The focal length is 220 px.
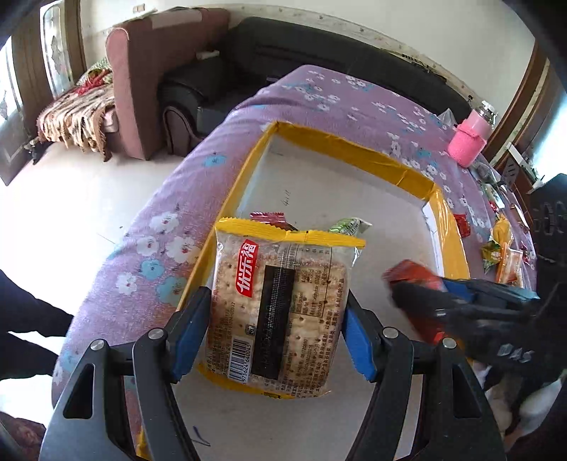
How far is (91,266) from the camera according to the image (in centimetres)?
81.0

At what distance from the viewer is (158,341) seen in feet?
0.221

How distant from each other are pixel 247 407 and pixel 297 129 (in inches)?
9.90

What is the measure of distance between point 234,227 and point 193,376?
101mm

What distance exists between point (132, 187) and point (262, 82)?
1065mm

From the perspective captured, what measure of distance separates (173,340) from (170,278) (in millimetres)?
81

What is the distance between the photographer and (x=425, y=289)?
109 millimetres

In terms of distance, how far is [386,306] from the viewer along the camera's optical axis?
0.163 m

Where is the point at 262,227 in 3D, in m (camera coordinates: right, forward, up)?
(-0.005, 0.113, 0.003)

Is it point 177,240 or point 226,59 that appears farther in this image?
point 226,59

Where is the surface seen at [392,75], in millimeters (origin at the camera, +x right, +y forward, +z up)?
(774, 982, 1021)

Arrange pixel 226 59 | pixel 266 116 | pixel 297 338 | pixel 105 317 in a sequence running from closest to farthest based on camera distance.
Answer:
pixel 297 338 < pixel 105 317 < pixel 266 116 < pixel 226 59

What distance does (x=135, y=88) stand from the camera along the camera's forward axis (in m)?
0.764

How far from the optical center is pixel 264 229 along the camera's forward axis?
0.112m

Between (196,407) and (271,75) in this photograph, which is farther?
(271,75)

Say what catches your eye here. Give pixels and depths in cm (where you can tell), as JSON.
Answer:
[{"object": "yellow-rimmed white tray", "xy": [354, 153], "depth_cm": 22.3}, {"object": "purple flowered cloth", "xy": [319, 96], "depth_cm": 36.6}, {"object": "pink bottle", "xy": [470, 142]}]

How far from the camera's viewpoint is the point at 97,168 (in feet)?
3.663

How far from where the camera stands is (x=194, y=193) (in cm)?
18.6
